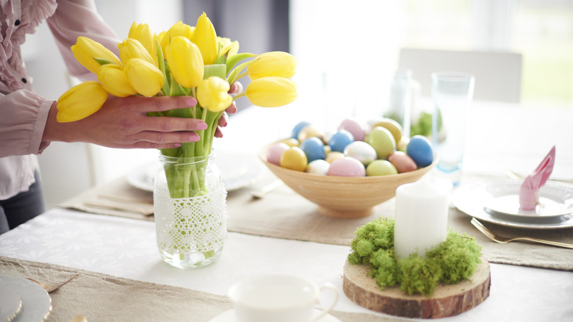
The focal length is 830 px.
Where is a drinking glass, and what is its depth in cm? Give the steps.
Position in the image: (451, 120)
Endpoints: (449, 180), (452, 71)
Span in the image = sqrt((452 - 449)^2 + (180 - 71)^2) = 109 px
Actual span: about 19.6 cm
Distance from the camera = focal length * actual span / span in the image = 830 * 19.6 / 109 = 149.2 cm
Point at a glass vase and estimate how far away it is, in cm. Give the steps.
Position in the image: (190, 211)
Endpoints: (187, 158), (192, 267)
Span in the image = sqrt((192 - 187)^2 + (267 - 158)^2) = 109 px
Actual span: about 15.3 cm
Distance from the camera = focal length * actual span / span in the image = 830 * 15.3 / 109 = 116.5 cm
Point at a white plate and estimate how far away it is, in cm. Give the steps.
Position in the image: (225, 165)
Endpoints: (127, 178), (262, 169)
Span in the image = sqrt((262 - 127)^2 + (178 - 169)^2) = 135 px
Actual span: about 25.1 cm
Distance from the camera = focal length * actual span / span in the image = 830 * 25.1 / 135 = 154.3 cm
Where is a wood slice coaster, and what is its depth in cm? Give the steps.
Position in the image: (416, 303)
Endpoints: (345, 292), (488, 295)
Span in the image = sqrt((488 - 345)^2 + (295 - 292)^2) = 143 px
Actual span: about 18.2 cm
Distance from the camera = focal length * actual span / span in the image = 830 * 18.2 / 143 = 105.6 cm
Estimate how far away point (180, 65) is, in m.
1.053
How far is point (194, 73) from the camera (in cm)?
105.7
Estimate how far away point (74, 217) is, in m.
1.366
